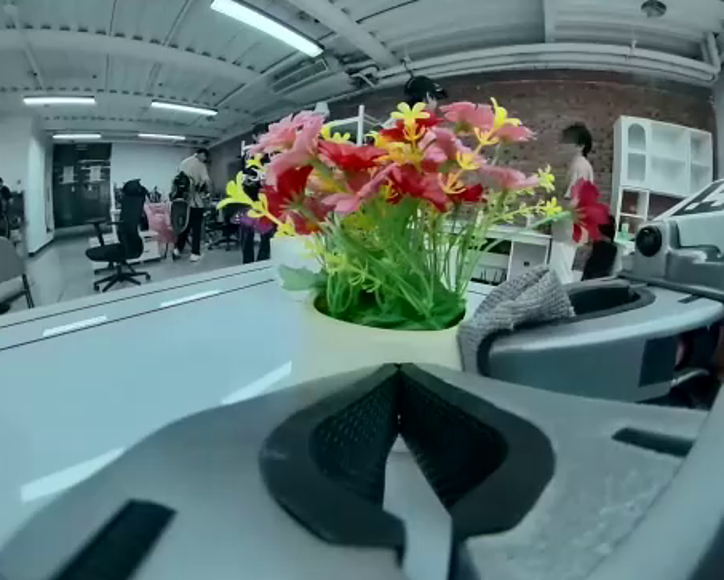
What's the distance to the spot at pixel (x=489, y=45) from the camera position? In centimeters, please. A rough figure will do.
about 170 cm
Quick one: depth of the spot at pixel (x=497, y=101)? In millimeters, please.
about 1927 mm
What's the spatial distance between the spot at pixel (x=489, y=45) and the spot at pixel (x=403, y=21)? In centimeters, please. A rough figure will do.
about 111 cm
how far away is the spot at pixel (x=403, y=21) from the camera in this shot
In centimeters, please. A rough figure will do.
about 159 cm
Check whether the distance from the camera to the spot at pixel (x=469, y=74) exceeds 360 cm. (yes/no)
no
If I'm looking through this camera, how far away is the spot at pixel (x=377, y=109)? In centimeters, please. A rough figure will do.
about 283 cm
